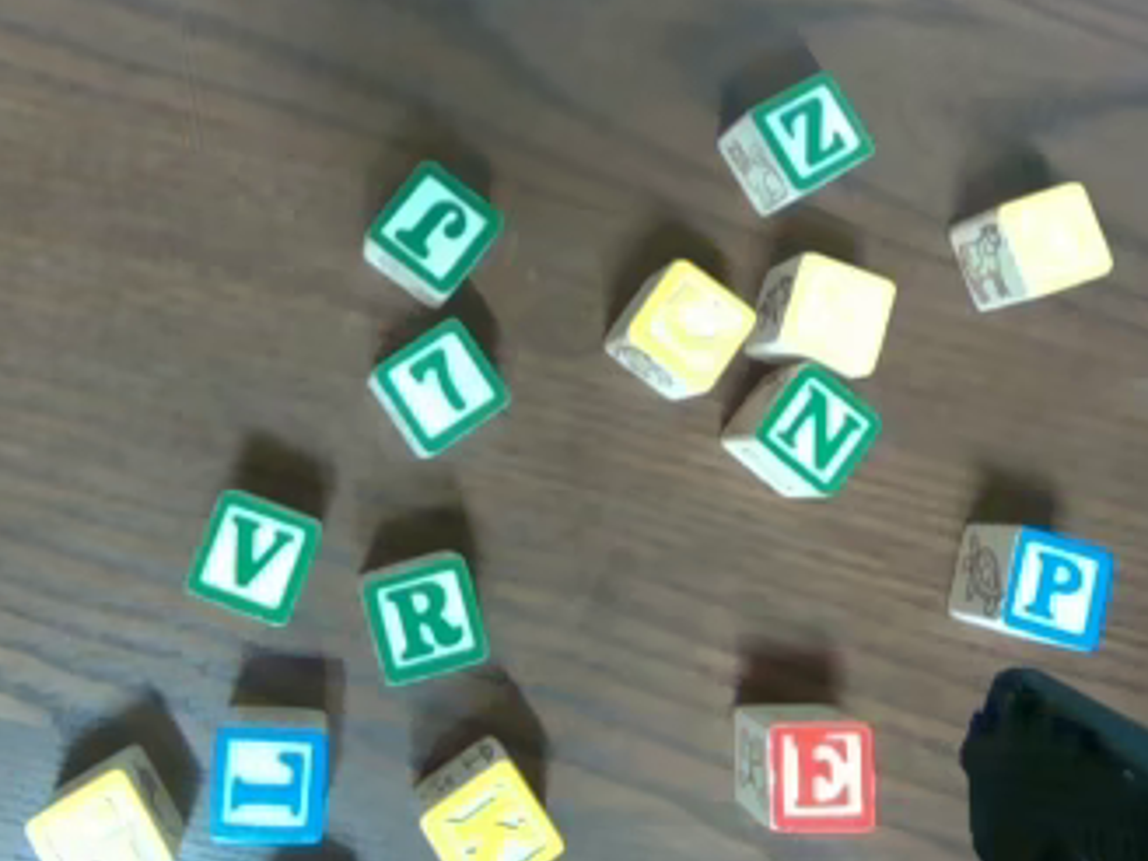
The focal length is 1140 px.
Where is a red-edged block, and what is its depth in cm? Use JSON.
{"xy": [806, 789], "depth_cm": 32.0}
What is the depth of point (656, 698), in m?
0.350
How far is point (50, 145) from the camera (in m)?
0.361
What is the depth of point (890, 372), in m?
0.371
